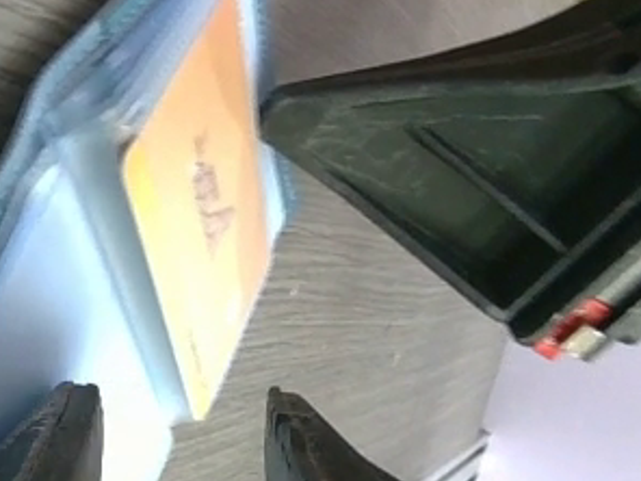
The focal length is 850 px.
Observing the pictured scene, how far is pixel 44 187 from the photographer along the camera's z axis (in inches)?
5.40

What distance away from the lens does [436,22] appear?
0.340 m

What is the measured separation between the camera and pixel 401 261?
0.390 m

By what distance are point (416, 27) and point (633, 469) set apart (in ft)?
1.843

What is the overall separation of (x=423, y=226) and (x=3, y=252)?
0.116m

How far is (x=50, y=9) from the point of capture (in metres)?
0.146

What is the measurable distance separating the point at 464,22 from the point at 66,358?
274 millimetres

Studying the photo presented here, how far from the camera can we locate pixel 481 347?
64.7 cm

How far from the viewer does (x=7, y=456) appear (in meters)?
0.101

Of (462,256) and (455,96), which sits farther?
(462,256)

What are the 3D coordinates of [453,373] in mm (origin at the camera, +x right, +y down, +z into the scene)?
(87, 89, 579)

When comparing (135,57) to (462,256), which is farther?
(462,256)

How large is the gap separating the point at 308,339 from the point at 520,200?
11.8 centimetres

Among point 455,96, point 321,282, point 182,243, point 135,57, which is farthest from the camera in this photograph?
point 321,282

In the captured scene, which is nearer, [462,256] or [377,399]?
[462,256]

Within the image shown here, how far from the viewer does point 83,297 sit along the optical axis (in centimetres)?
15.1

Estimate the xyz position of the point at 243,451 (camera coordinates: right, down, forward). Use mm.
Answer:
(-26, 71, 280)

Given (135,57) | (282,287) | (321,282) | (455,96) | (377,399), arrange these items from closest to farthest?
(135,57) → (455,96) → (282,287) → (321,282) → (377,399)

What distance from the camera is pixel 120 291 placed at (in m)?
0.162

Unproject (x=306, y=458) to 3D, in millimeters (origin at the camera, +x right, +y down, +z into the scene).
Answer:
(-2, 27, 104)

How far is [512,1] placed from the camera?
0.438 meters

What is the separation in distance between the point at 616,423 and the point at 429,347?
343 millimetres
